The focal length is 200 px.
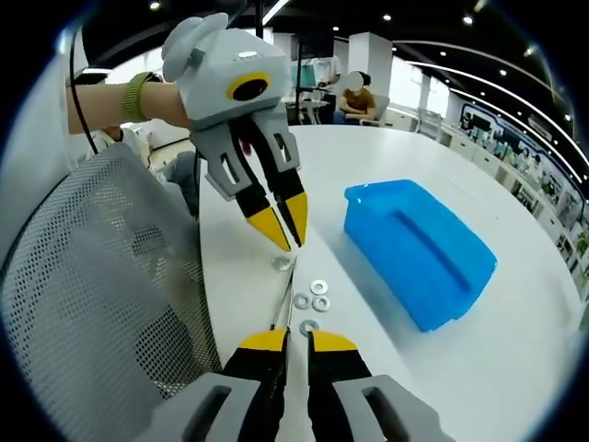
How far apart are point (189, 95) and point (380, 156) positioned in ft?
1.582

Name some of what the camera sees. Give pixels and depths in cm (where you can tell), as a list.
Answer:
- washers [322, 305]: 16.2 cm
- tweezers [286, 295]: 16.8 cm
- mesh office chair [102, 286]

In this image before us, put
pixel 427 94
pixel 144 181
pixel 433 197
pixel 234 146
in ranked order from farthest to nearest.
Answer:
pixel 427 94 → pixel 433 197 → pixel 144 181 → pixel 234 146

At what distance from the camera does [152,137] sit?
3.071 metres

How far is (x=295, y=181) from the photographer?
160 millimetres

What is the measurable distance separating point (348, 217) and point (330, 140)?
40.7 centimetres

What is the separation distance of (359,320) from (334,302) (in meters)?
0.028

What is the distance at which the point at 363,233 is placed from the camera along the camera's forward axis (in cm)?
19.6

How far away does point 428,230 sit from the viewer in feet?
0.711

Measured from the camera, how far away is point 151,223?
0.160 metres

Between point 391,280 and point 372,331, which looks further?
point 391,280

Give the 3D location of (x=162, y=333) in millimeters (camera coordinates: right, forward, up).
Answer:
(-111, 116, -81)

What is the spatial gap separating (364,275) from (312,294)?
5.8 centimetres

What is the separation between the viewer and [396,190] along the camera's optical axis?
23.2cm

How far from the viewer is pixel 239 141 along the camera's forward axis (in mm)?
163

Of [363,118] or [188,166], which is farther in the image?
[363,118]

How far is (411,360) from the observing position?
4.66 inches

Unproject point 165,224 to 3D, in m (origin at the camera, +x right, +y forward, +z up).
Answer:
(-0.148, 0.182, 0.013)
